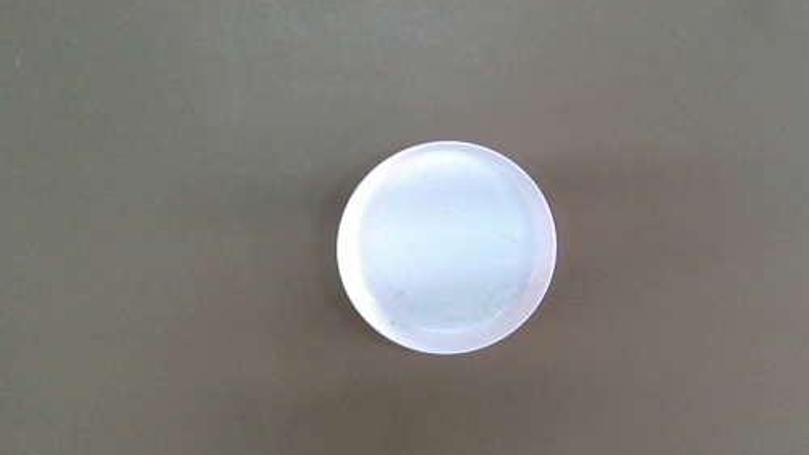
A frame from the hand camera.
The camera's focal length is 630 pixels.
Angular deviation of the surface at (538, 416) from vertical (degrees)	90
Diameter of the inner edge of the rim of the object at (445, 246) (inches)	6.8
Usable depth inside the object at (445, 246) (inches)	0.6
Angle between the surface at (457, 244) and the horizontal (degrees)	1
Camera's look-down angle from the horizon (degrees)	78
